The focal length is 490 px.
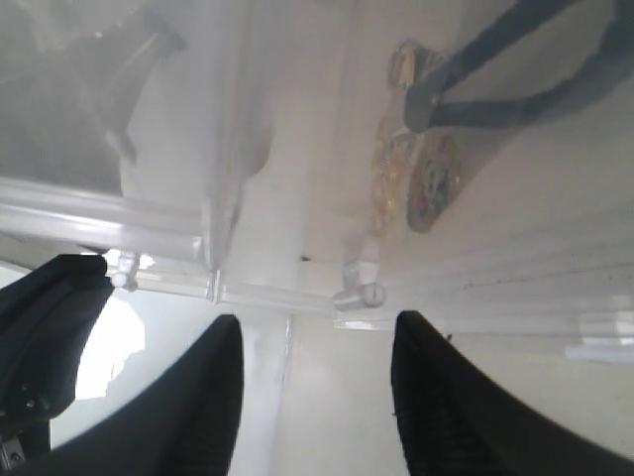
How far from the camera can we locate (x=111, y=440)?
67mm

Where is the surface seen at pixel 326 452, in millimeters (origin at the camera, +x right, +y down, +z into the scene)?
(12, 260, 546)

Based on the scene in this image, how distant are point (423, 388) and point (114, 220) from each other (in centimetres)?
8.4

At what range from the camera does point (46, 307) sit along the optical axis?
18.2 cm

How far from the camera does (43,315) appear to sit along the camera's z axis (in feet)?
0.60

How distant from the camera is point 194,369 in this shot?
89 millimetres

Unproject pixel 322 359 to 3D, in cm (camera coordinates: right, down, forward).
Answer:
(1.0, 18.7, 64.8)

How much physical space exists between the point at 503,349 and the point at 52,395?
0.700 feet

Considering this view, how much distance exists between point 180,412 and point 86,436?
0.01 metres

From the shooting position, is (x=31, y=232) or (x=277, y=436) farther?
(x=277, y=436)

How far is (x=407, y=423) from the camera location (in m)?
0.10

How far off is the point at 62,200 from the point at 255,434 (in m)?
0.82

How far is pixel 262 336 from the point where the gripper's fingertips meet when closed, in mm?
782

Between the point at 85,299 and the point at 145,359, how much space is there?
2.139 feet

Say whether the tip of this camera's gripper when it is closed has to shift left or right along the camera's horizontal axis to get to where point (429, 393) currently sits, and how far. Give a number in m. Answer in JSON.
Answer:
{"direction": "right", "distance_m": 0.021}

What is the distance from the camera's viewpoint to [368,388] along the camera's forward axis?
452mm

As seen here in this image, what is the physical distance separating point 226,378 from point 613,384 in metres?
0.15

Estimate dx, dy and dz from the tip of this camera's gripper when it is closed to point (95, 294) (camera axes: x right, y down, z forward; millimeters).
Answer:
(-85, -2, 72)

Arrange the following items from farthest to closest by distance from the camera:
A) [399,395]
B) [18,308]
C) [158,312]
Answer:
[158,312] > [18,308] > [399,395]

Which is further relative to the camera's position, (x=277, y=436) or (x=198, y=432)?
(x=277, y=436)

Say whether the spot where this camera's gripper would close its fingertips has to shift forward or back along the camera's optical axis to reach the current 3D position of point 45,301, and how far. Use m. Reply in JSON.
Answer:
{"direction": "forward", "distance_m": 0.061}

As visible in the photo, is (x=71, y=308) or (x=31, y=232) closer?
(x=31, y=232)

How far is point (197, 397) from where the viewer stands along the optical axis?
0.08 metres

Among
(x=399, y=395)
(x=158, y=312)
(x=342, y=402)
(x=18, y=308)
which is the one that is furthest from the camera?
(x=158, y=312)

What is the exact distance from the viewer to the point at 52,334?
193mm

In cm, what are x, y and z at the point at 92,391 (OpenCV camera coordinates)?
(-34.2, 26.6, 75.9)

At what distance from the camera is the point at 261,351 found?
2.858ft
